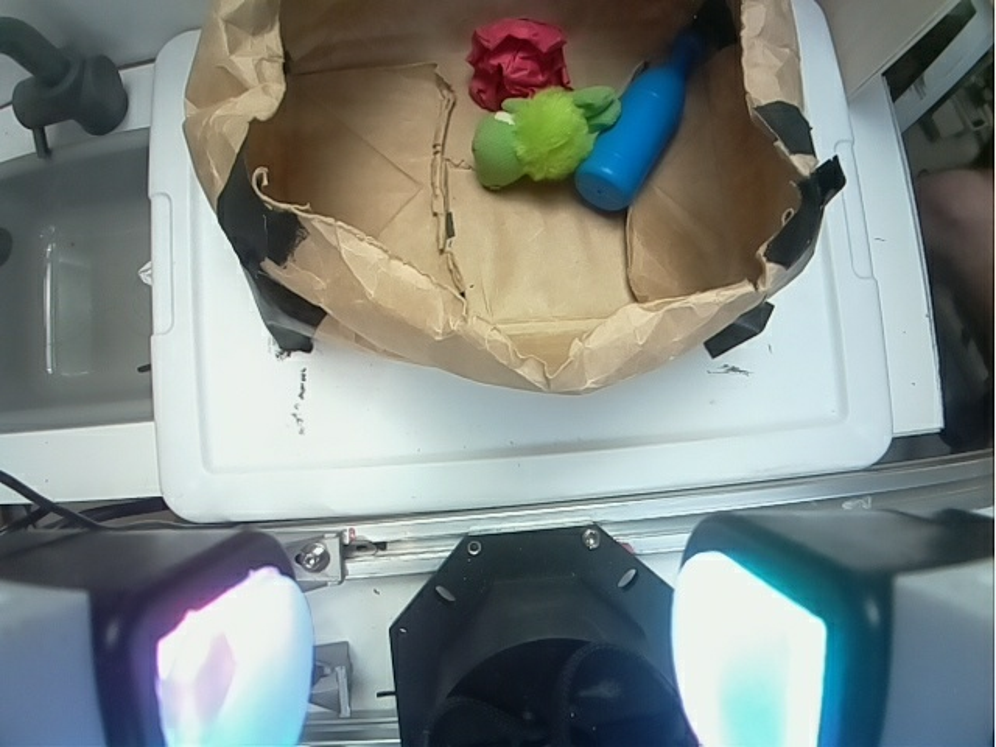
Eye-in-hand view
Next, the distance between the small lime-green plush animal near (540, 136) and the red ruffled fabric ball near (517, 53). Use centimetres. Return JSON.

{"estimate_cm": 4.8}

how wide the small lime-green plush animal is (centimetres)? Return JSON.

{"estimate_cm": 4.2}

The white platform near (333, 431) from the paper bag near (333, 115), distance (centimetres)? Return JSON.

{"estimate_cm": 18.1}

